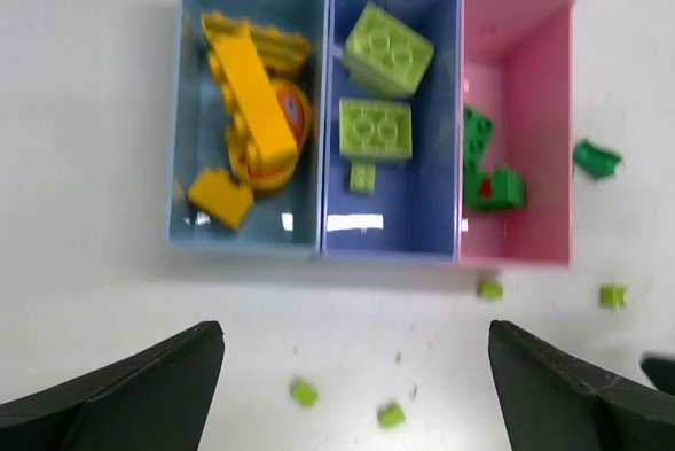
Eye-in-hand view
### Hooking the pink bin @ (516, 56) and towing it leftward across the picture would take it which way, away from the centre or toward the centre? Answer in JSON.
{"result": "toward the centre"}

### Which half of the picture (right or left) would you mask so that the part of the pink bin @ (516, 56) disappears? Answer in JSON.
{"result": "right"}

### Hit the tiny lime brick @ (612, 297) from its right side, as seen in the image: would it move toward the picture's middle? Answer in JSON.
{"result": "yes"}

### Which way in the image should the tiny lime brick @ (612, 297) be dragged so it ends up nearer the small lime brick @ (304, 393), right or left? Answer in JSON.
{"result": "left"}

